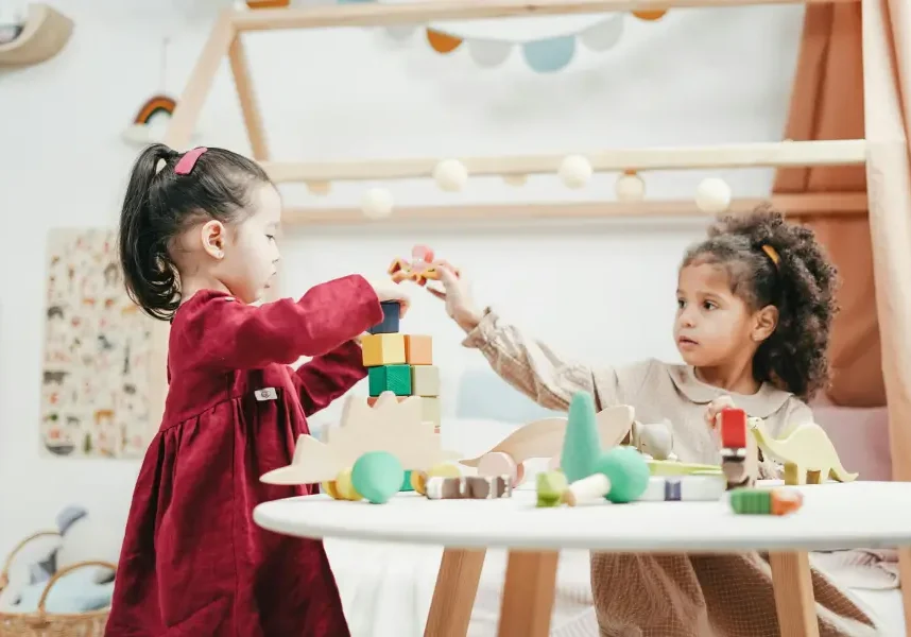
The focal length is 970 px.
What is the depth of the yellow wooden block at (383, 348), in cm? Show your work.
Endpoints: (361, 350), (405, 350)
Real span ≈ 4.3 cm
Span in pixels = 405 − 361 = 44 px
Distance = focal length × real span ÷ span in pixels = 970 × 4.3 ÷ 44 = 94.8 cm
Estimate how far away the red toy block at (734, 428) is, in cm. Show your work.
Endpoints: (733, 407), (733, 449)
Real span ≈ 3.2 cm
Span in pixels = 449 − 407 = 42 px
Distance = focal length × real span ÷ span in pixels = 970 × 3.2 ÷ 42 = 73.9 cm
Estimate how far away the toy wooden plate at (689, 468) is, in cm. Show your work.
Endpoints: (649, 468), (720, 468)
Real span ≈ 6.1 cm
Span in pixels = 720 − 649 = 71 px
Distance = focal length × real span ÷ span in pixels = 970 × 6.1 ÷ 71 = 83.3 cm
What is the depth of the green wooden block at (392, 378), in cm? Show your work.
Endpoints: (368, 380), (411, 380)
Real span ≈ 4.2 cm
Span in pixels = 411 − 368 = 43 px
Distance = focal length × real span ÷ span in pixels = 970 × 4.2 ÷ 43 = 94.7 cm
